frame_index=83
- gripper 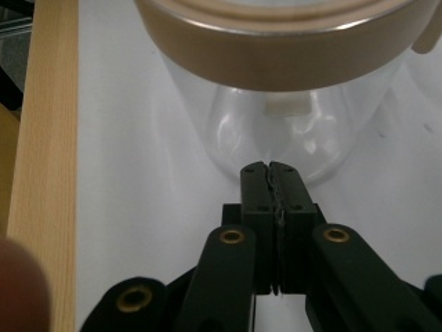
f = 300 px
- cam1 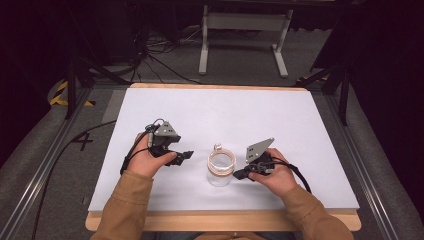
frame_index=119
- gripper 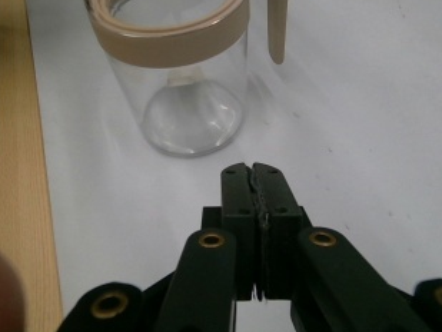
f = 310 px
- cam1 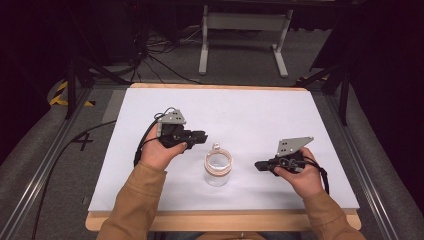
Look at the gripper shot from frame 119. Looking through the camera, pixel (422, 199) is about 18 centimeters away.
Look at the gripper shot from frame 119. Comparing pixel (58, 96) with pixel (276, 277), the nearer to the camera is pixel (276, 277).
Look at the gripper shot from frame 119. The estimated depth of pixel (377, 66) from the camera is 24 centimeters.
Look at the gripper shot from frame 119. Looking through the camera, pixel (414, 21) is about 27 centimeters away.
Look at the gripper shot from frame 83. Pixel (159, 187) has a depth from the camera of 15 centimeters.
